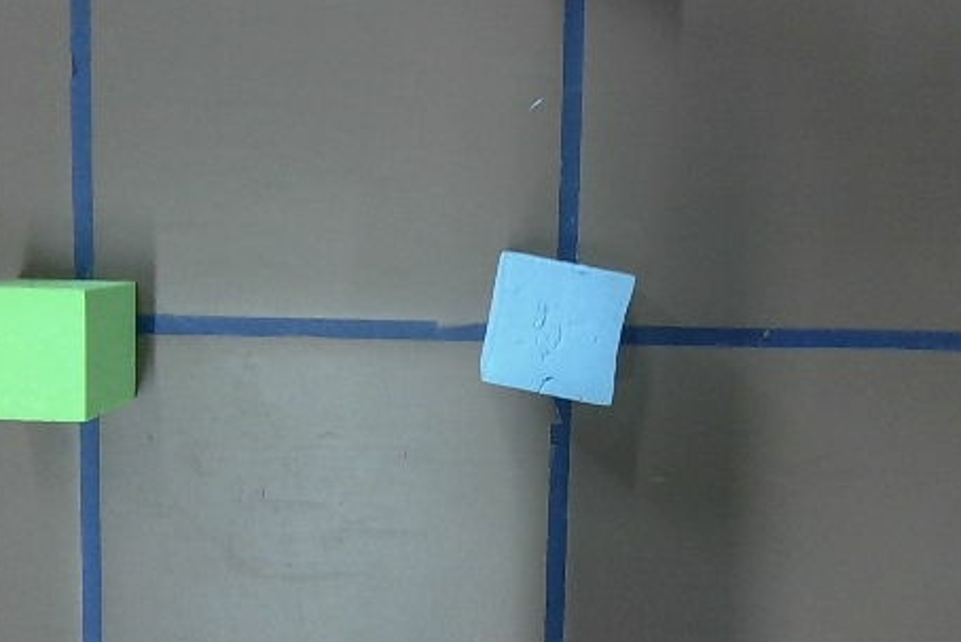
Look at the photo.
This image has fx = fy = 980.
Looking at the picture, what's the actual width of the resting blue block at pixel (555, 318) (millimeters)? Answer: 60 millimeters.
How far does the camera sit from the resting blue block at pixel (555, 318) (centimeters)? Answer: 44.0 centimeters.
